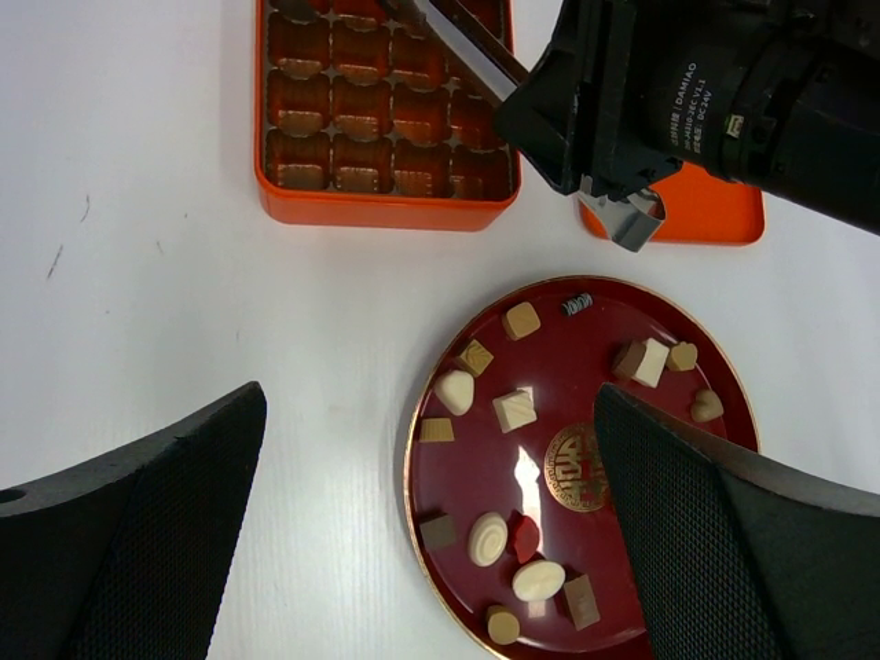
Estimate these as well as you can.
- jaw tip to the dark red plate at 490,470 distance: 27.7 cm
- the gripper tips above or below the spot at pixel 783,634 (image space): Above
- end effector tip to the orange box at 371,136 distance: 29.8 cm
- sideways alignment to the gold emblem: Right: 11.0 cm
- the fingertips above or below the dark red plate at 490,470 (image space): Above
